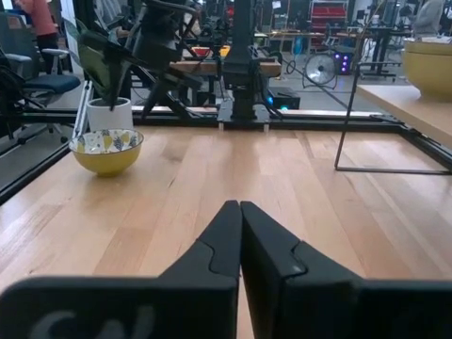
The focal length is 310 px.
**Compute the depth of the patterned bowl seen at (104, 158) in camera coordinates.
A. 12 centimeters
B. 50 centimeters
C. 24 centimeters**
B

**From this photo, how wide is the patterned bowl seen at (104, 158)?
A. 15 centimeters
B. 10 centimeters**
B

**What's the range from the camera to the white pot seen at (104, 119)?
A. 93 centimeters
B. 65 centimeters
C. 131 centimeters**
B

